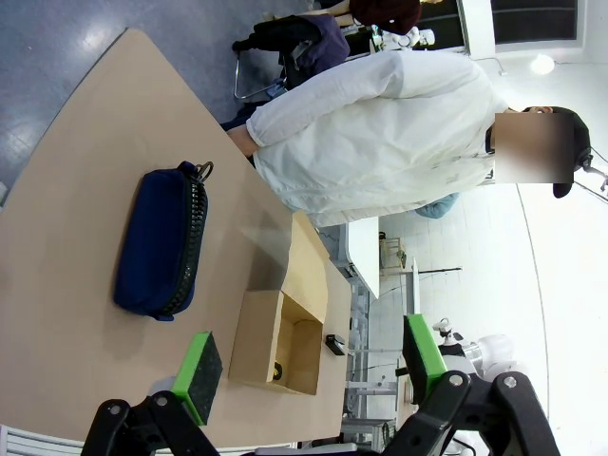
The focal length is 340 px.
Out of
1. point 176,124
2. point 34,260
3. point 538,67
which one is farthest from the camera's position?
point 538,67

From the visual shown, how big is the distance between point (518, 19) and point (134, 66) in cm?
520.4

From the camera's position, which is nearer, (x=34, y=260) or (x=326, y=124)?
(x=34, y=260)

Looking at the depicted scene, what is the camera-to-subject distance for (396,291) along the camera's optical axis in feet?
13.355

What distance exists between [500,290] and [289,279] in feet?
13.132

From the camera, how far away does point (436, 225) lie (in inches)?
176.13

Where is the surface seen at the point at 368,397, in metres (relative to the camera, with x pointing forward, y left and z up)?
(3.724, -0.751, -1.941)

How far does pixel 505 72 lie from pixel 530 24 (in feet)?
2.907

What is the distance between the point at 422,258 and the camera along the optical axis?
436.7cm

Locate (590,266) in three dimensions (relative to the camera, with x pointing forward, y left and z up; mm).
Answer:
(3335, -3676, -425)

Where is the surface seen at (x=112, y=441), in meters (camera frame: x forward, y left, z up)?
(0.080, 0.058, -0.063)

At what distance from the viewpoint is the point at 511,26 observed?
3602 millimetres

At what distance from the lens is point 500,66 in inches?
160.67

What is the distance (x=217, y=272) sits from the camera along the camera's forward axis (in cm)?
61.5

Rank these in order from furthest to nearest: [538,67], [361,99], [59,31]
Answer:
[538,67] → [59,31] → [361,99]

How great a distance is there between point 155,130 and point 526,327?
436.4 cm

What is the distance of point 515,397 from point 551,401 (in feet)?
14.709

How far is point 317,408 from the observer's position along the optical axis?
948mm

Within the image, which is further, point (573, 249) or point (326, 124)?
point (573, 249)

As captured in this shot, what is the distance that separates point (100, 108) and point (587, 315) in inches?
189.70

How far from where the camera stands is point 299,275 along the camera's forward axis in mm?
739

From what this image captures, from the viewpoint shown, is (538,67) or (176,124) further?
(538,67)

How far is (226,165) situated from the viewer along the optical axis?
2.211 feet
